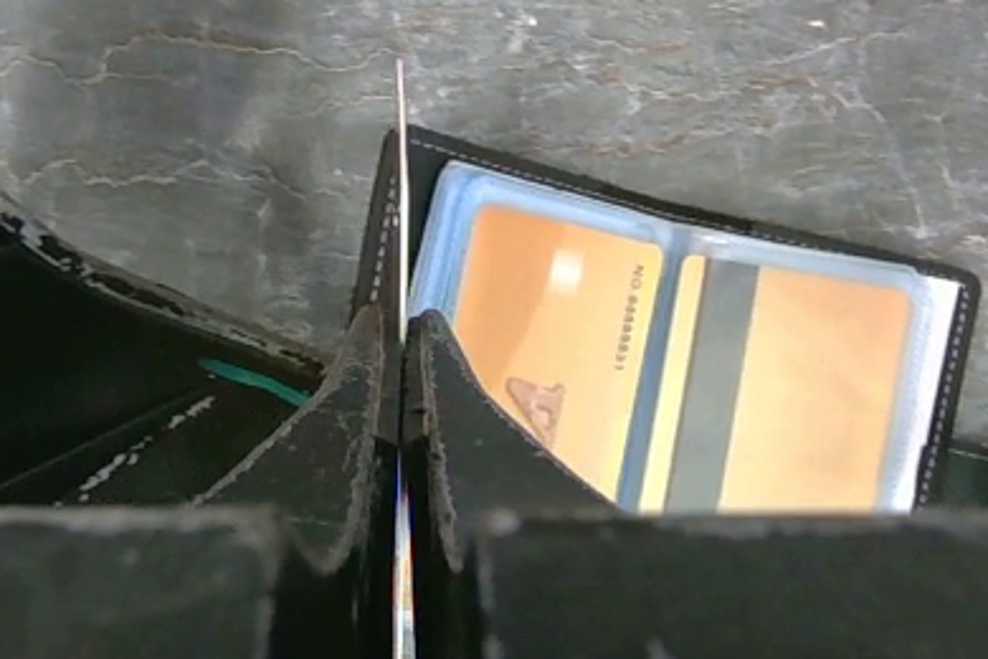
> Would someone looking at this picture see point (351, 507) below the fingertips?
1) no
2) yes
2
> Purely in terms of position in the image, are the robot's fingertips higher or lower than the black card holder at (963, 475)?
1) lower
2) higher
2
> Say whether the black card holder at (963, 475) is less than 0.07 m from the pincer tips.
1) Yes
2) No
2
